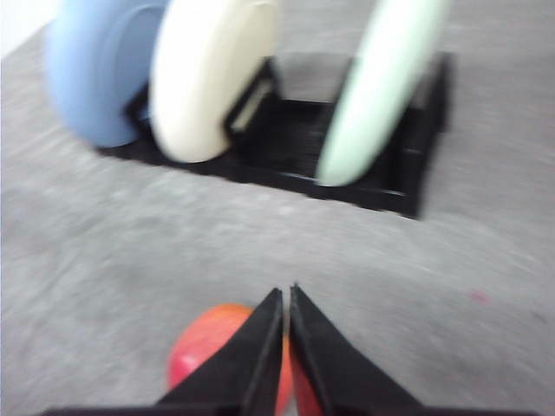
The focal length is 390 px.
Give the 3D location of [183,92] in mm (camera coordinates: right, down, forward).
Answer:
(-77, -87, 299)

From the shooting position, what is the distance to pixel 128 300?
351mm

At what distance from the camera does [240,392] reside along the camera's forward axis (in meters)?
0.070

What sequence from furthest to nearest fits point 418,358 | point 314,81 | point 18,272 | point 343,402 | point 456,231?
point 314,81, point 18,272, point 456,231, point 418,358, point 343,402

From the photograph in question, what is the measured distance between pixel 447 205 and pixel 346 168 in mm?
112

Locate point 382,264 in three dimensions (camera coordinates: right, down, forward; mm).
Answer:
(77, 46, 310)

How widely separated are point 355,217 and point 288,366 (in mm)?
148

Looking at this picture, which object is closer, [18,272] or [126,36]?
[126,36]

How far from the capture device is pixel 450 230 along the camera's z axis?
1.027 ft

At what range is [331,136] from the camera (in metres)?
0.240

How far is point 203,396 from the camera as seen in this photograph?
0.069 m

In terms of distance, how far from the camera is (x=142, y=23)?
0.389 metres

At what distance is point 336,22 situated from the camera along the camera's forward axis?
1.819 feet

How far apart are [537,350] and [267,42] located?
1.099 feet

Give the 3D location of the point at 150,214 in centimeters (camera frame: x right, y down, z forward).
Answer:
(-14.1, 0.8, 41.2)

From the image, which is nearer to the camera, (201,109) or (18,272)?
(201,109)

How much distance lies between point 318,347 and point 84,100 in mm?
364

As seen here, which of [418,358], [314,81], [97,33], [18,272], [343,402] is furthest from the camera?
[314,81]

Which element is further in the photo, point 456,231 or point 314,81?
point 314,81

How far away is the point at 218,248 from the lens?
0.362 m

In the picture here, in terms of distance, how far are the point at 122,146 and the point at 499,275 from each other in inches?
15.78

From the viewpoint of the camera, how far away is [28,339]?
35.2 cm

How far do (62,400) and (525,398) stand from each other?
12.96 inches
